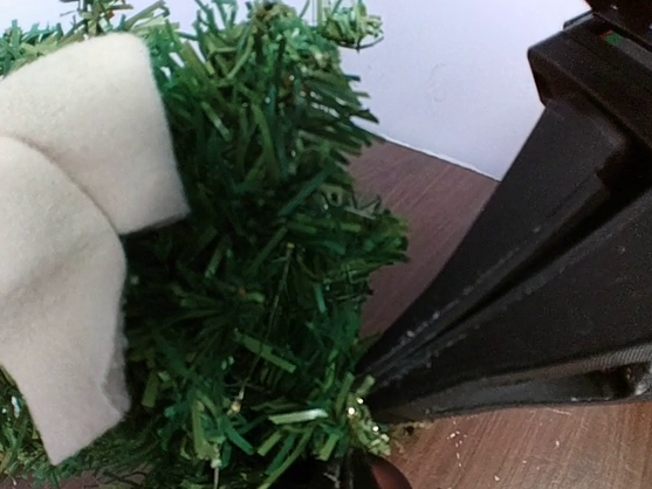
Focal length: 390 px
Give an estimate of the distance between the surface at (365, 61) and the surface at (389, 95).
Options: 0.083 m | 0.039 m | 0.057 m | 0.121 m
0.083 m
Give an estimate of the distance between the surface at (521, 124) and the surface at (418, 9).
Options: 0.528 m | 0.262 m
0.262 m
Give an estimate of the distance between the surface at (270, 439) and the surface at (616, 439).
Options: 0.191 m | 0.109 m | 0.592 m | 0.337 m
0.337 m
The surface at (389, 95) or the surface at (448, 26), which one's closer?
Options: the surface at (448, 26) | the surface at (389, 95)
the surface at (448, 26)
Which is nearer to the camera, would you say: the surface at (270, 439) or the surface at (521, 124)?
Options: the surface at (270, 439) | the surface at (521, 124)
the surface at (270, 439)
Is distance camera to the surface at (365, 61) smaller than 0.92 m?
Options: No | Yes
Yes
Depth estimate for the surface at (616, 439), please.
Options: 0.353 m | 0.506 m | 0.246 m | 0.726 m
0.246 m
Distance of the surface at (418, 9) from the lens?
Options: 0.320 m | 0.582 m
0.582 m
